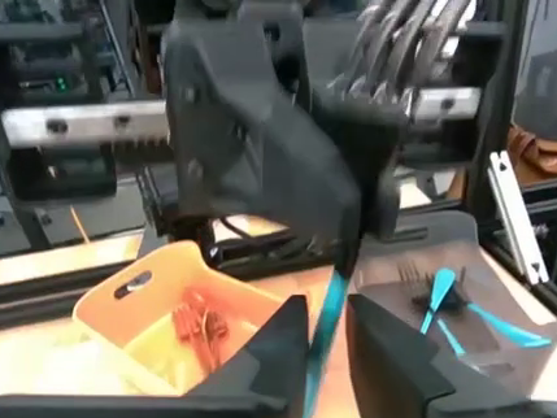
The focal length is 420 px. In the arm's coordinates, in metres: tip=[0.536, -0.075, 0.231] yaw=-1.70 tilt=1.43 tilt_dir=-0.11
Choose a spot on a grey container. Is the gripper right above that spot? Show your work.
Grey container: pixel (477, 261)
Spot straight below the gripper: (324, 311)
Offset right in the image ≈ 0.164 m
Offset up in the image ≈ 0.281 m
Image right, in the arm's axes = (cos(yaw), sin(yaw)) = (cos(-1.70), sin(-1.70)) = (-0.129, -0.992)
Image up, in the arm's axes = (-sin(yaw), cos(yaw)) = (0.992, -0.129)
Move = offset right × image right + offset up × image up = 0.164 × (-0.129, -0.992) + 0.281 × (0.992, -0.129) = (0.258, -0.199) m
New position = tip + move = (0.536, -0.075) + (0.258, -0.199) = (0.794, -0.274) m
Distance to move = √(0.258² + (-0.199)²) = 0.326 m
Lined up (within 0.02 m)? 0.326 ≥ 0.02, so no
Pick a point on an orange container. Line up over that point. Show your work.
Orange container: pixel (165, 318)
Spot straight below the gripper: (324, 311)
Offset right in the image ≈ -0.167 m
Offset up in the image ≈ 0.271 m
Image right, in the arm's axes = (cos(yaw), sin(yaw)) = (cos(-1.70), sin(-1.70)) = (-0.129, -0.992)
Image up, in the arm's axes = (-sin(yaw), cos(yaw)) = (0.992, -0.129)
Move = offset right × image right + offset up × image up = -0.167 × (-0.129, -0.992) + 0.271 × (0.992, -0.129) = (0.290, 0.131) m
New position = tip + move = (0.536, -0.075) + (0.290, 0.131) = (0.826, 0.056) m
Distance to move = √(0.290² + 0.131²) = 0.318 m
Lined up before moving (within 0.02 m)? 0.318 ≥ 0.02, so no
